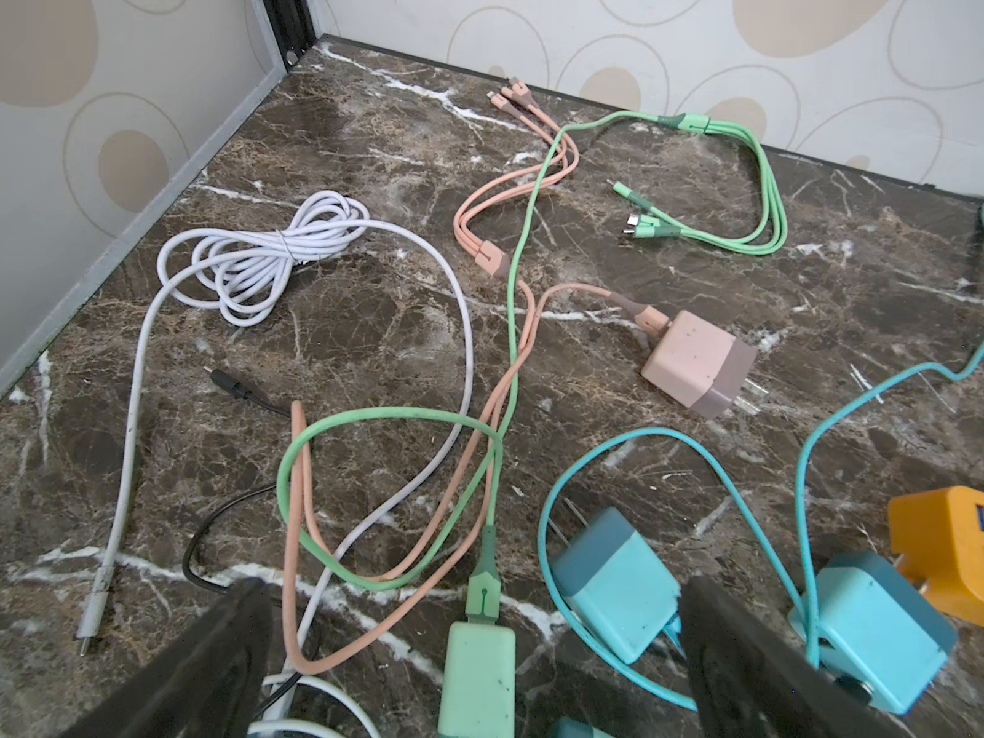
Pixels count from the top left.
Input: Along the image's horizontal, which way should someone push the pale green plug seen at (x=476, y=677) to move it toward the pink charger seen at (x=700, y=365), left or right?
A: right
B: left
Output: A: right
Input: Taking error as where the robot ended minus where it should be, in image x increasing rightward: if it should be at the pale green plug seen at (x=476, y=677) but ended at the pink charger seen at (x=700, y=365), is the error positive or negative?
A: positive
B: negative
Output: A: positive
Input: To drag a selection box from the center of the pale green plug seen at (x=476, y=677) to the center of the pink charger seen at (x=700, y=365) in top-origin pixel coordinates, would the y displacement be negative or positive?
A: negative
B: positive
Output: A: negative
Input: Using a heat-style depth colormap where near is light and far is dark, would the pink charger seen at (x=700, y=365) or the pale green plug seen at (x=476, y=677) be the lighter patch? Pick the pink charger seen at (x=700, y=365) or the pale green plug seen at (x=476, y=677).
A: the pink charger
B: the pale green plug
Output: B: the pale green plug
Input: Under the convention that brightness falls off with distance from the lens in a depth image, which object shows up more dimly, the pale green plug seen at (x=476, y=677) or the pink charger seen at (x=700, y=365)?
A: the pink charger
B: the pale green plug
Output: A: the pink charger
